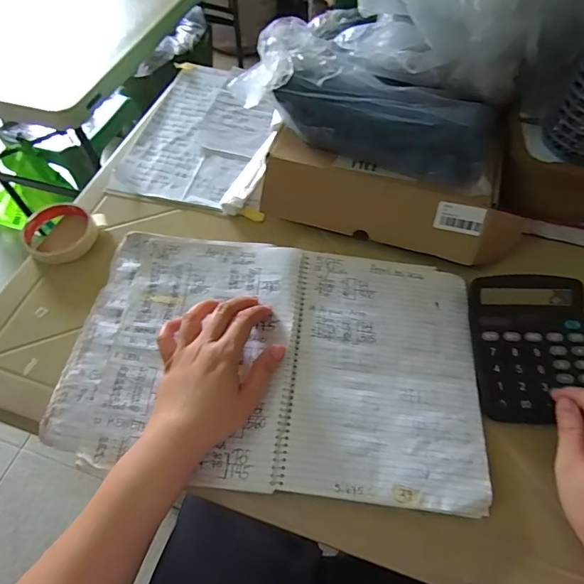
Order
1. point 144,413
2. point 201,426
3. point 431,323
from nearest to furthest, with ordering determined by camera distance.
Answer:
point 201,426 < point 144,413 < point 431,323

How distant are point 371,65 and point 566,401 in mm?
388

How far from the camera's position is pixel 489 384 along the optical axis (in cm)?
41.6

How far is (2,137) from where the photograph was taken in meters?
1.34

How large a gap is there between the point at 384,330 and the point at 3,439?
1062 mm

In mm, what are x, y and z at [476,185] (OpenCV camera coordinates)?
(192, -111, 447)

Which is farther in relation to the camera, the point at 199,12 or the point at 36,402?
the point at 199,12

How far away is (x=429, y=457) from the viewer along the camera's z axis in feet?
1.25

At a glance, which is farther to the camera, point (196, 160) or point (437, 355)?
point (196, 160)

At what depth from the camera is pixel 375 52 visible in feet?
1.53

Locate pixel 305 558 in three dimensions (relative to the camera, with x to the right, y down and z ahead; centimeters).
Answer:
(1.5, 29.7, 47.8)

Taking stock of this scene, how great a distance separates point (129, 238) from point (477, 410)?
16.46 inches

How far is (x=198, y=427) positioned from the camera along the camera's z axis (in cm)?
36.0

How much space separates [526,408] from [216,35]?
1.98m

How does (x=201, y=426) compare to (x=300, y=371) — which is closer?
(x=201, y=426)

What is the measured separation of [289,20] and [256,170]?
17.0 cm

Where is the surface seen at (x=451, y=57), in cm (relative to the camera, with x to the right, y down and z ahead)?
(16.7, -24.6, 44.9)

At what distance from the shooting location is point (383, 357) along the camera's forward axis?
431 mm

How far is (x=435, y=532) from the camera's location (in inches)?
14.28

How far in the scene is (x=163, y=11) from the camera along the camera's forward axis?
110.4 cm

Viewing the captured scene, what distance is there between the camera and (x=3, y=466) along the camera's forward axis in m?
1.02

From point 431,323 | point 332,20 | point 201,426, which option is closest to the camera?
point 201,426

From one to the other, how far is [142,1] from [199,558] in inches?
60.61
